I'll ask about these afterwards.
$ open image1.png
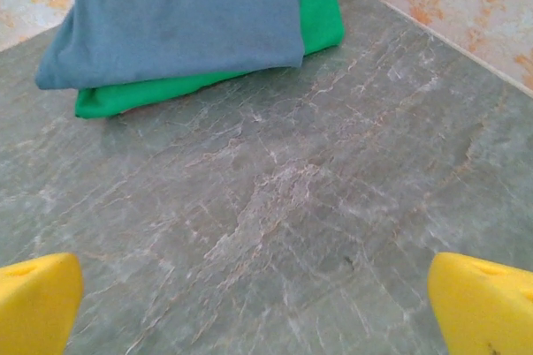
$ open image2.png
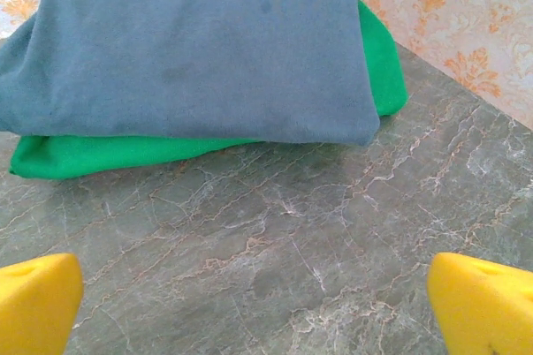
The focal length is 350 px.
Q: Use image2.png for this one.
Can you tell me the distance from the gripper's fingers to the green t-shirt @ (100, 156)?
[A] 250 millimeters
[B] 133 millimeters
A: B
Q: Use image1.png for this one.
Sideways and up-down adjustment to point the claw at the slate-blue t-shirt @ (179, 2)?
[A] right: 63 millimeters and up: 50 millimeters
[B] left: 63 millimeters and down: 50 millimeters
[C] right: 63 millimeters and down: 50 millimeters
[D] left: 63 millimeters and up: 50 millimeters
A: D
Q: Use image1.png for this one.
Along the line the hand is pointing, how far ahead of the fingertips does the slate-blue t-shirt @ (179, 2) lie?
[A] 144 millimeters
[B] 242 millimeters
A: B
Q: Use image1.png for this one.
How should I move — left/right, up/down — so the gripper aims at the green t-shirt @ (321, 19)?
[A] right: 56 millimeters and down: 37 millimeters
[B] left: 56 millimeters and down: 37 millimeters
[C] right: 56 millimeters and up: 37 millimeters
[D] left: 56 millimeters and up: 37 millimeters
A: C
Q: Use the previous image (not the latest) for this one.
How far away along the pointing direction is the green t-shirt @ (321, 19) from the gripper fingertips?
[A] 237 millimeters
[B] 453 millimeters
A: A
